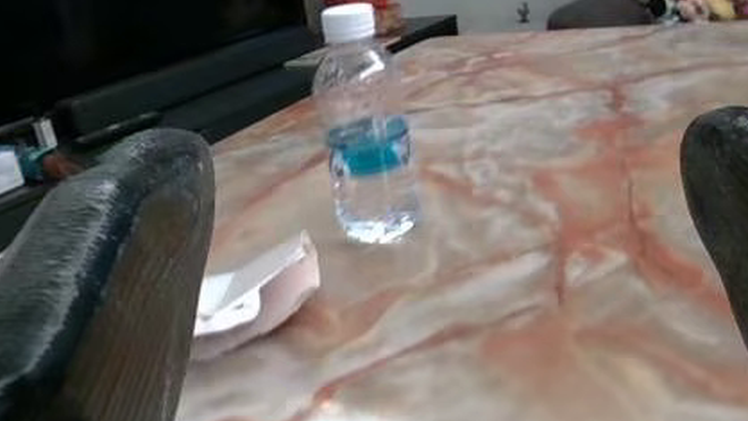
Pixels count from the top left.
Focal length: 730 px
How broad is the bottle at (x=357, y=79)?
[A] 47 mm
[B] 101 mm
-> A
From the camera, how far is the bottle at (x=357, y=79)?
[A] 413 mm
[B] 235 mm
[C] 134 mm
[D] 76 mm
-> A
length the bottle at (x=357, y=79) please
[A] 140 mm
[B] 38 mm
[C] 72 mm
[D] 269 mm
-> A
